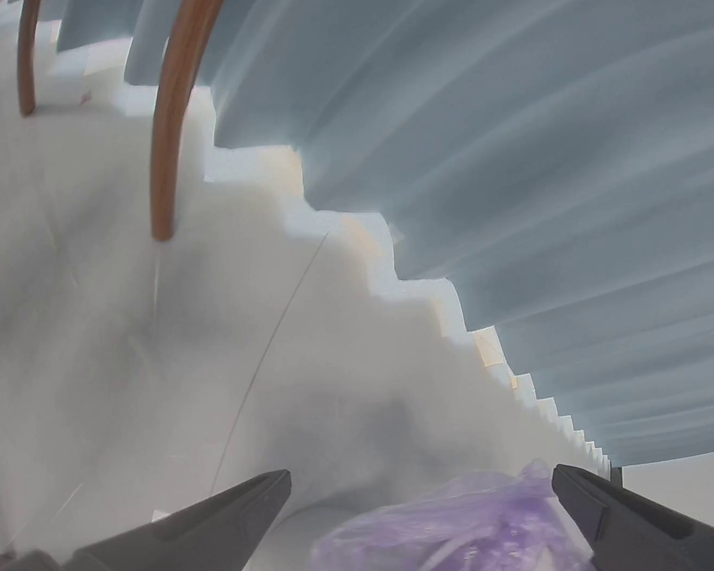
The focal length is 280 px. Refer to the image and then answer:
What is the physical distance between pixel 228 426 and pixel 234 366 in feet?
0.216

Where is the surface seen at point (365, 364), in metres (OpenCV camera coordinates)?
(0.010, 0.117, 0.406)

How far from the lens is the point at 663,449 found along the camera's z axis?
70.4 centimetres

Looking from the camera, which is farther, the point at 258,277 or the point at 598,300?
the point at 598,300

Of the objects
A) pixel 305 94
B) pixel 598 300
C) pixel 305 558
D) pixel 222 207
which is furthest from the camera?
pixel 598 300

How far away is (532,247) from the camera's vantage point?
1.364 feet

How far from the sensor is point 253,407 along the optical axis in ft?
0.966

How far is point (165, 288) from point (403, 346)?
0.356 metres

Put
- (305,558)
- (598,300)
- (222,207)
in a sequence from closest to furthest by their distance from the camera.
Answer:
(305,558) → (222,207) → (598,300)

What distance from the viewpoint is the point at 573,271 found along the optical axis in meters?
0.379

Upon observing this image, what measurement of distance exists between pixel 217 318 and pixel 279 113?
0.853 feet

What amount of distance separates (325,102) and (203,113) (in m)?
0.211

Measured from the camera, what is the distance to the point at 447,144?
0.324 m

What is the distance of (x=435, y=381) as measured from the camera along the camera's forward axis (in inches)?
18.87

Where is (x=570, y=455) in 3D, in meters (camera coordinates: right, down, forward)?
(0.842, 0.668, 0.771)

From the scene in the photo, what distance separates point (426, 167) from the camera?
368 mm

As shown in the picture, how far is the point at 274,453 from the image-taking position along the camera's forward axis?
0.285 m

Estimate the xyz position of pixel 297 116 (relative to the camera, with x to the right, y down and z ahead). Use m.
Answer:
(-0.084, -0.222, 0.351)

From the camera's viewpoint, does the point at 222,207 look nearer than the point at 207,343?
No

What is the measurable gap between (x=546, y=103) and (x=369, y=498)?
1.832 feet

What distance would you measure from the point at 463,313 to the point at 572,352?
27.6 cm

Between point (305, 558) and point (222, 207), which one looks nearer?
point (305, 558)

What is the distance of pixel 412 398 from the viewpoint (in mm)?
431
